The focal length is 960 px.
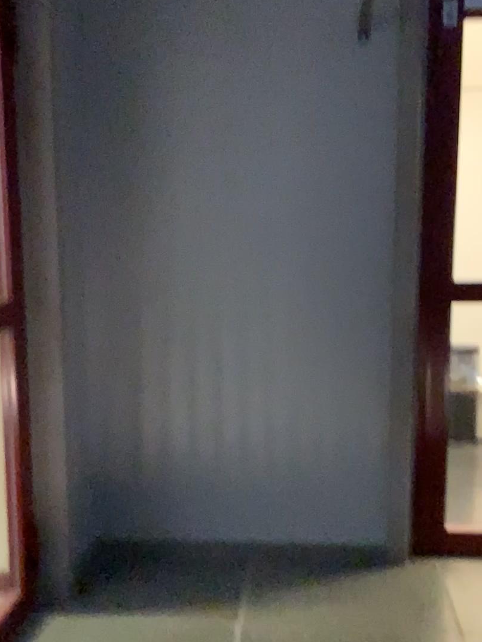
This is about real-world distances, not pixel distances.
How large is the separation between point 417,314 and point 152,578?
1425mm

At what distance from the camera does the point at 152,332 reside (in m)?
3.78

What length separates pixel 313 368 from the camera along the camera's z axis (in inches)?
147

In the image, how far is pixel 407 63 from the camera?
142 inches

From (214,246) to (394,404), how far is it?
921mm

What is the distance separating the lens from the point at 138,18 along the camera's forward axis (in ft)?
12.0

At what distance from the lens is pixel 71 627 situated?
3.07m

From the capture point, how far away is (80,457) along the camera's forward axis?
3.87 metres

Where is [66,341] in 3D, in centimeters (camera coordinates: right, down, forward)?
(-69, 8, 379)

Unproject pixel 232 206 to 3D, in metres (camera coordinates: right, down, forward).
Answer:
(-0.03, -0.43, 3.70)

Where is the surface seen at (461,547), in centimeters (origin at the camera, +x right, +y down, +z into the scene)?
(88, 91, 382)

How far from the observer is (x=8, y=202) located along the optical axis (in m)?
3.20

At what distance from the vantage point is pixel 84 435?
12.6 ft

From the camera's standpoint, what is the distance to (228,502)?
3.82 metres

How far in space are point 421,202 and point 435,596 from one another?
1.46 m
